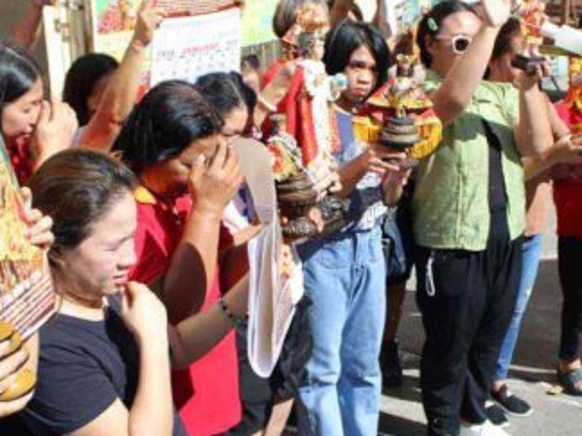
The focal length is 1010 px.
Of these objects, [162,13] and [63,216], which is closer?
[63,216]

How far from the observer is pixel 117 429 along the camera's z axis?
6.76ft

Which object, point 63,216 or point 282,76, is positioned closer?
point 63,216

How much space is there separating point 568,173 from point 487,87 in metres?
0.91

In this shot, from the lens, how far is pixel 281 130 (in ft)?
11.0

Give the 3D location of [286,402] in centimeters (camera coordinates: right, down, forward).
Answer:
(-1, 66, 357)

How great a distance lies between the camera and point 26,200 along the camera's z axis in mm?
1799

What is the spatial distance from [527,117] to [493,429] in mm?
1402

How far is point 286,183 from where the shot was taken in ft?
9.96

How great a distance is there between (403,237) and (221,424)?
1.88 m

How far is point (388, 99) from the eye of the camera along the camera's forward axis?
11.5 feet

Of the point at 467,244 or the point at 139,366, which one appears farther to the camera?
the point at 467,244

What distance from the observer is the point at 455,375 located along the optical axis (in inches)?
162

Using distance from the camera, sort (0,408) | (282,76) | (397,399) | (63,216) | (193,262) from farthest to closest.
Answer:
(397,399), (282,76), (193,262), (63,216), (0,408)

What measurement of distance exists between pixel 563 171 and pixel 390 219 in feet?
3.15

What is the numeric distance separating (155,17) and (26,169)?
73 centimetres

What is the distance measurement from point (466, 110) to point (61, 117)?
5.17 feet

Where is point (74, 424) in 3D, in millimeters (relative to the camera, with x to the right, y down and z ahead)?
(-433, 416, 2046)

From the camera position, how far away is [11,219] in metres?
1.67

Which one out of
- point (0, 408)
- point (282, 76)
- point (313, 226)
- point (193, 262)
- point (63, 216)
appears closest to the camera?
point (0, 408)

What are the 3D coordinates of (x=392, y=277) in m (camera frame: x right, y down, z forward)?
(0.49, 0.28, 4.80)

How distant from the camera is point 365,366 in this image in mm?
3985

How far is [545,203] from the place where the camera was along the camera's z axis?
15.6 feet
